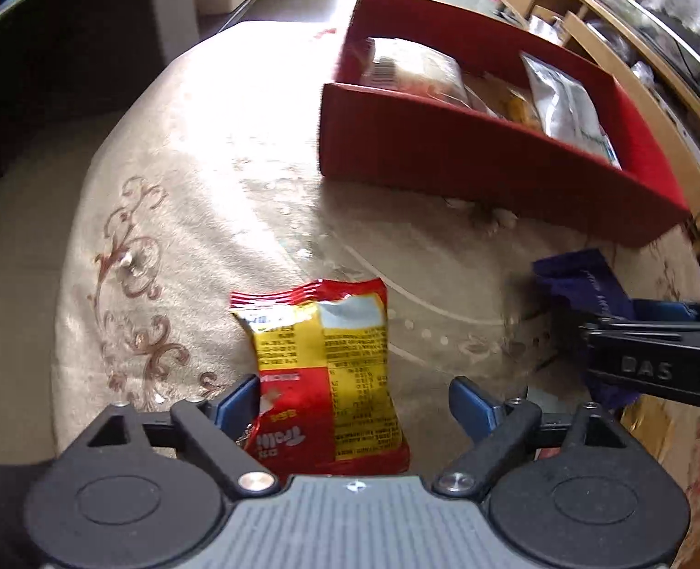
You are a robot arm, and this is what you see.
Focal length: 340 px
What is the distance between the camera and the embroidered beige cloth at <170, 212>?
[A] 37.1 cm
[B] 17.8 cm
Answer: B
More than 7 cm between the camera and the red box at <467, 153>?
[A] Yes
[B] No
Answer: A
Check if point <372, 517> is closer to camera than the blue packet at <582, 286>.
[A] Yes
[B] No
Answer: A
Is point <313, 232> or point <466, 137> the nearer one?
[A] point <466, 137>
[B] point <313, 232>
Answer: A
